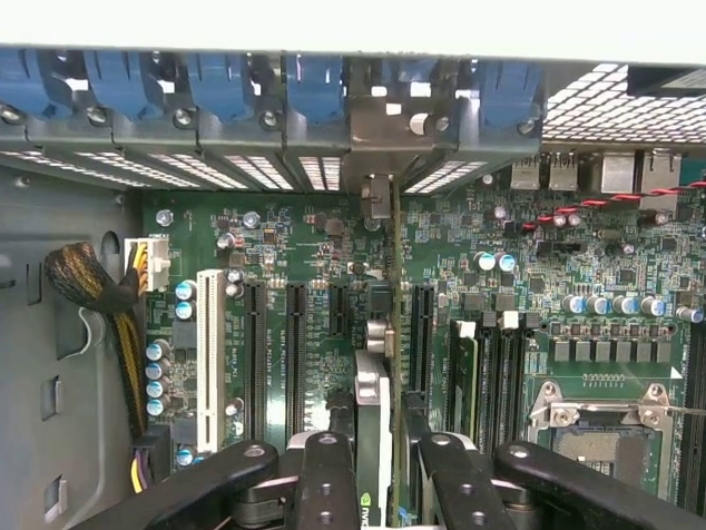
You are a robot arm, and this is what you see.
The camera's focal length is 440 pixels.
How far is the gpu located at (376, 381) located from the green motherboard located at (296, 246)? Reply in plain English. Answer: The 3D distance between the gpu located at (376, 381) and the green motherboard located at (296, 246) comes to 4 inches.
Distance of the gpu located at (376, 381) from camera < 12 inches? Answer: yes
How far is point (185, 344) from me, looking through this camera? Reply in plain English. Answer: Point (185, 344) is at a depth of 8 inches.
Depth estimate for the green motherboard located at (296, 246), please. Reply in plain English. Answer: In camera coordinates, the green motherboard located at (296, 246) has a depth of 8 inches.
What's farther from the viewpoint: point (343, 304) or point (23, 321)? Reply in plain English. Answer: Of the pair point (343, 304) and point (23, 321), the one farther out is point (343, 304).
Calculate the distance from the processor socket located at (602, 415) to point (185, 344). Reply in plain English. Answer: The direct distance between the processor socket located at (602, 415) and point (185, 344) works out to 8 inches.
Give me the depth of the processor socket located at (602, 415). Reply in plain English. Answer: The z-distance from the camera to the processor socket located at (602, 415) is 9 inches.
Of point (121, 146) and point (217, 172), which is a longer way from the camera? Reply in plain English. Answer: Of point (121, 146) and point (217, 172), the one sitting further away is point (217, 172).
